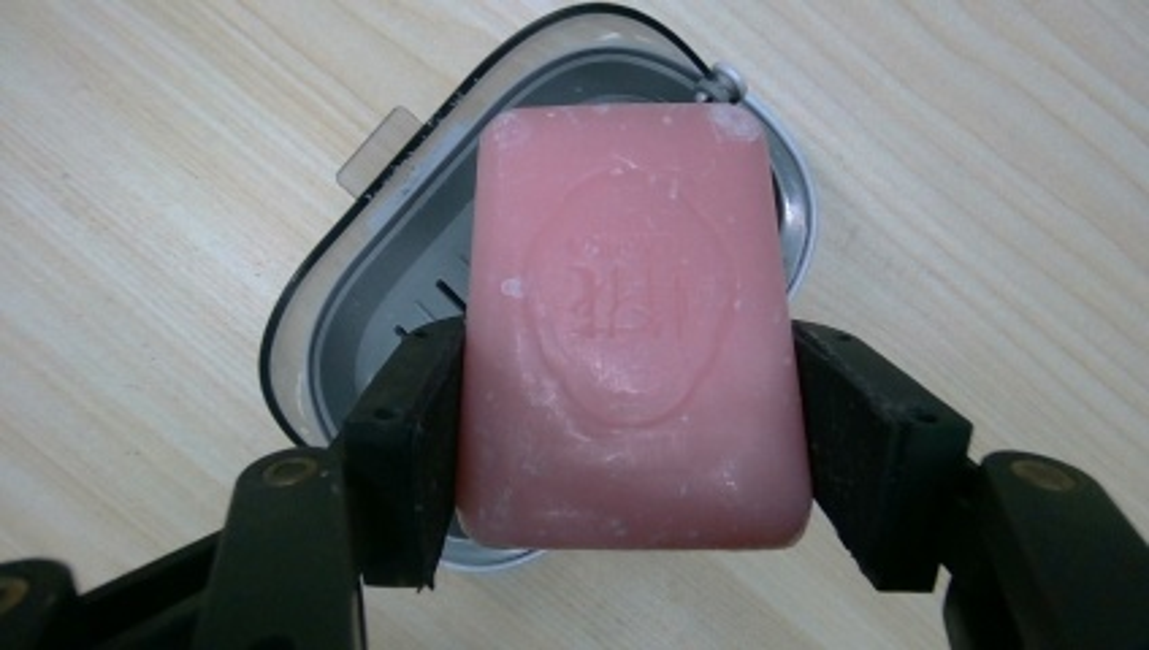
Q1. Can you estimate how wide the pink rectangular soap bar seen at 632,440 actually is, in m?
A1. Roughly 0.049 metres

